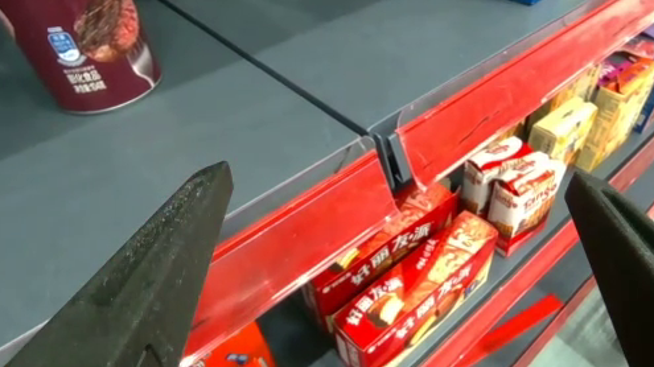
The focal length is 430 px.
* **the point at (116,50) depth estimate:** 26cm
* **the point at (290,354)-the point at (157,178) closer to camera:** the point at (157,178)
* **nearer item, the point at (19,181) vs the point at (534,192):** the point at (19,181)
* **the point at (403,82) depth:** 25cm
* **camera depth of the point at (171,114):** 26cm
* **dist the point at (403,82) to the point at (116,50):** 16cm
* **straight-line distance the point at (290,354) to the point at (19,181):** 42cm
